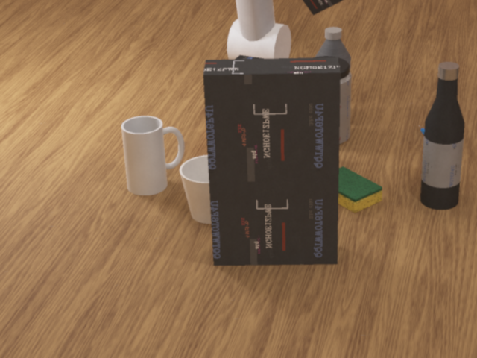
Question: How far is it from the bottle at (443, 143) over to the surface at (233, 128)?
[a] 0.36 m
[b] 0.57 m
Answer: a

Question: How far is it from the mug at (147, 154) over to the sponge at (357, 191)?
[a] 0.53 m
[b] 0.22 m
[c] 0.14 m
[d] 0.34 m
Answer: d

Question: How far is it from the surface at (207, 291) over to the box at (273, 159)?
[a] 0.21 m
[b] 0.05 m
[c] 0.44 m
[d] 0.10 m
Answer: a

Question: How far is it from the surface at (349, 193) over to the surface at (250, 183)?
[a] 0.07 m
[b] 0.13 m
[c] 0.46 m
[d] 0.24 m
Answer: d

Question: How far is it from the surface at (261, 105) over to the surface at (261, 227)?
[a] 0.19 m
[b] 0.04 m
[c] 0.02 m
[d] 0.09 m
Answer: a

Question: Is the mug at (147, 154) at less than 1 m from the camera?
[a] No
[b] Yes
Answer: a

